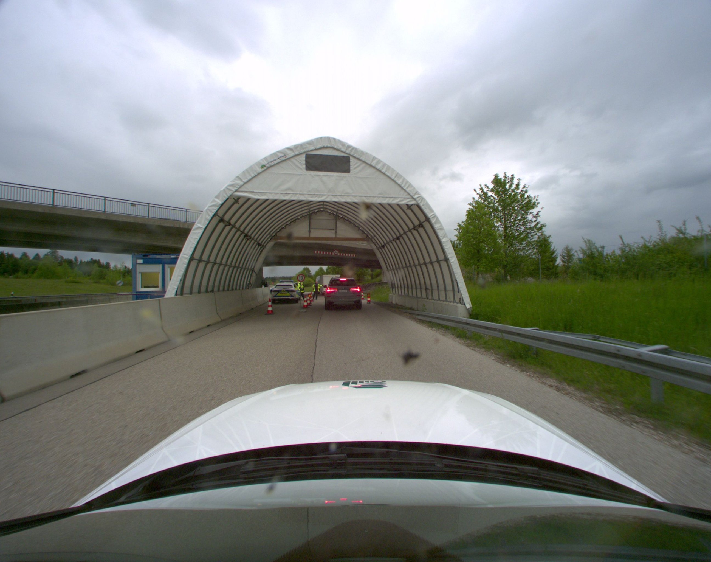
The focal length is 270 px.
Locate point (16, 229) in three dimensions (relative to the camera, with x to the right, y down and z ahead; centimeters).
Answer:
(-2377, -341, 1836)

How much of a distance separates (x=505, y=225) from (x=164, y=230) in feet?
99.0

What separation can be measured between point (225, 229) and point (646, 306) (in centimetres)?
1330

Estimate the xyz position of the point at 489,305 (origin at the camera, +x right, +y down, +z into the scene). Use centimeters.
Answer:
(487, 96, 1006)

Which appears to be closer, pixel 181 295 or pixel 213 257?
pixel 181 295

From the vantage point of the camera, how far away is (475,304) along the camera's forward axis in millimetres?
10665

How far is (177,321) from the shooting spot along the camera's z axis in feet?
25.7

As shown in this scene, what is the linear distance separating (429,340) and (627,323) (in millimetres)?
4062

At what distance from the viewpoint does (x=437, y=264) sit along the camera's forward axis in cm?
1206

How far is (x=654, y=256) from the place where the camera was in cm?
1319

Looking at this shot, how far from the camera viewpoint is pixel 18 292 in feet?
156

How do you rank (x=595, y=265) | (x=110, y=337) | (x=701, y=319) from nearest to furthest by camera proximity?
1. (x=701, y=319)
2. (x=110, y=337)
3. (x=595, y=265)

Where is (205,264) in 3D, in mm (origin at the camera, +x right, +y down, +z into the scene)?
(-6306, -577, 10841)

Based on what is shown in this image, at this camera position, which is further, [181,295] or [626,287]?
[181,295]

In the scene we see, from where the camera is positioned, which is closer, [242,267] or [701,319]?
[701,319]

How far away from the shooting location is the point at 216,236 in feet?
35.7

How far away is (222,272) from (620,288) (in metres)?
14.8

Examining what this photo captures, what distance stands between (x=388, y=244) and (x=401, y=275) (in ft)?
7.02

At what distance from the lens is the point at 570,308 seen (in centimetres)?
663

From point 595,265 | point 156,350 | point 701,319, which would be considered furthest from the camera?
point 595,265

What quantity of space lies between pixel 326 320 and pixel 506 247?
19.8 metres

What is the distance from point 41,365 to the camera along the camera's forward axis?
13.7 feet

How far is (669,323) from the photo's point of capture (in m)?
4.86
